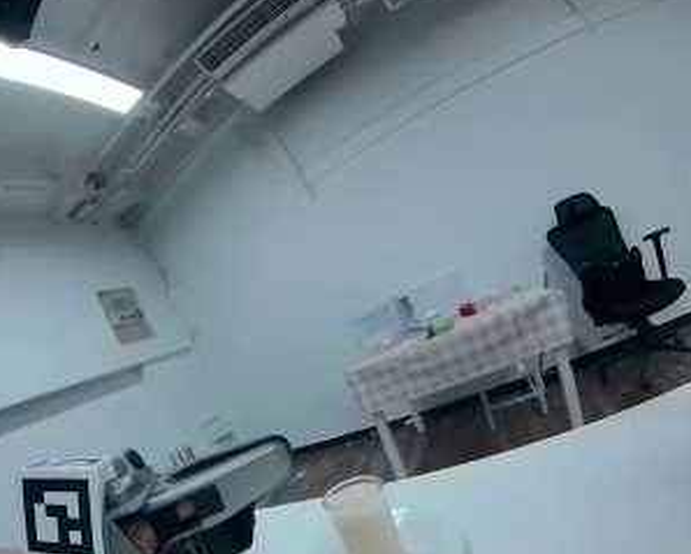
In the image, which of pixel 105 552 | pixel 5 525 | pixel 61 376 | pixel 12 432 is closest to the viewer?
pixel 105 552

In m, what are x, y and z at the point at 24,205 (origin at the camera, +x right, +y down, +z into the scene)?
(-2.519, -0.832, 2.228)

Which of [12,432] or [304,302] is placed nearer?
[12,432]

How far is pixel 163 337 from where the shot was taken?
3034 millimetres

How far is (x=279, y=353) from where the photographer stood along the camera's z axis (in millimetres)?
3121

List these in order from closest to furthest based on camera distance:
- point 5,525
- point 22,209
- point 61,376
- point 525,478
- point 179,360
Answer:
point 525,478 < point 5,525 < point 61,376 < point 22,209 < point 179,360

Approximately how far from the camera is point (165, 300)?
3.319 m

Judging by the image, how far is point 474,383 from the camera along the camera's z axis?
2.726m

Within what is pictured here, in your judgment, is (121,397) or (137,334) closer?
(121,397)

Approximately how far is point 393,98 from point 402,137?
32.8 centimetres

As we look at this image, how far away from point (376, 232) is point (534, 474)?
8.696 ft

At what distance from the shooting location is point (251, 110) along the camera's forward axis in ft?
10.205

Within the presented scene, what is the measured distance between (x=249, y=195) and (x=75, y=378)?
2.169 metres

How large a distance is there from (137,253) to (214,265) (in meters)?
0.886

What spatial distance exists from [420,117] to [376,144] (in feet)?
1.276

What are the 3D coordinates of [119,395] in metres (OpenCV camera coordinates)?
(-1.794, 0.881, 2.313)

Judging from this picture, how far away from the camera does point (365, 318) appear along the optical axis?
2.482m

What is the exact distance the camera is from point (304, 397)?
3.054 metres

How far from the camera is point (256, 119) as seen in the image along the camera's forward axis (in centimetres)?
311.9

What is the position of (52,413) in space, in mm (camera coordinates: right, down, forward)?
(-1992, 839, 1717)

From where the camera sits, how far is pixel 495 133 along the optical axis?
273.7 cm

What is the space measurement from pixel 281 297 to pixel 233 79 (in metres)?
1.751

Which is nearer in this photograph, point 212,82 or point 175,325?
point 212,82
